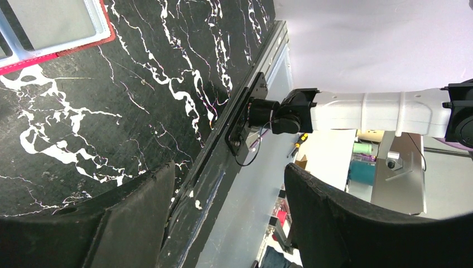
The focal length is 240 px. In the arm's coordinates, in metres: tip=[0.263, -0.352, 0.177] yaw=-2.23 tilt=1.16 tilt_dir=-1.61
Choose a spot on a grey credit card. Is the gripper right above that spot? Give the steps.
Grey credit card: at (49, 22)
Where the gripper would land: (76, 129)
Error right in the image ≈ -0.012 m
Error up in the image ≈ 0.088 m
Image right, in the arm's axes = (cos(yaw), sin(yaw)) = (cos(-2.23), sin(-2.23)) = (-0.612, -0.790)
Image up, in the arm's axes = (-sin(yaw), cos(yaw)) = (0.790, -0.612)
Move = error right × image right + error up × image up = -0.012 × (-0.612, -0.790) + 0.088 × (0.790, -0.612) = (0.077, -0.044) m
New position = tip + move = (0.263, -0.352) + (0.077, -0.044) = (0.340, -0.396) m
Length of the move = √(0.077² + (-0.044)²) = 0.089 m
Lined up (within 0.02 m)? 0.089 ≥ 0.02, so no
